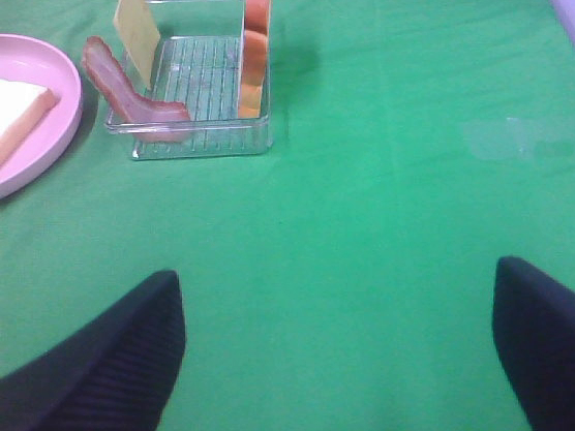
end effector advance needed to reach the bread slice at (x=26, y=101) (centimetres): 35.7
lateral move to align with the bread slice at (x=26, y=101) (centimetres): 26.2 to the left
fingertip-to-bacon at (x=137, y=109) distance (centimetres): 37.7
